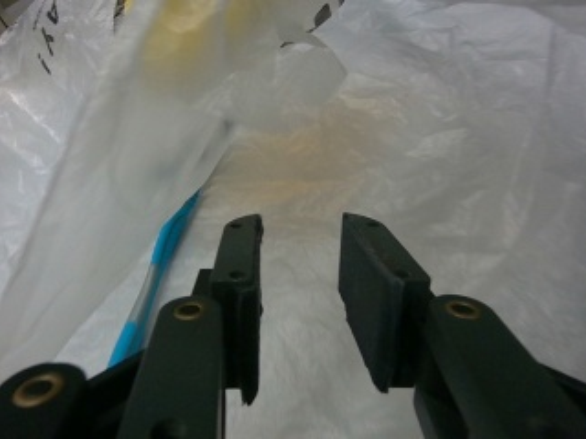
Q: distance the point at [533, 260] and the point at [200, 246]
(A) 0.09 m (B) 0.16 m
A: (B)
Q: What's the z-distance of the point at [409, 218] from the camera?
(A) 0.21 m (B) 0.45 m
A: (A)
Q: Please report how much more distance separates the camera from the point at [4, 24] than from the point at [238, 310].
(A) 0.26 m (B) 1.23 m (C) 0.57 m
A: (B)
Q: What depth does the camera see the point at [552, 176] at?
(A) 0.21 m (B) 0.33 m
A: (A)
